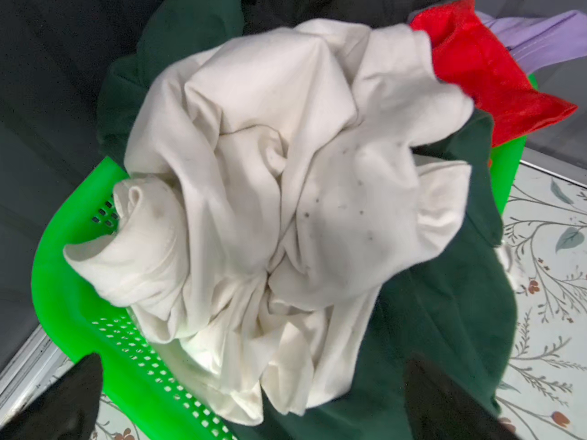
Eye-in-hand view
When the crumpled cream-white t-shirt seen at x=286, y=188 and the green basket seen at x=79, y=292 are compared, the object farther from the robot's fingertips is the green basket.
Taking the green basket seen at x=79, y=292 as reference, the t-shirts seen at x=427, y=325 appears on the right side in the photo.
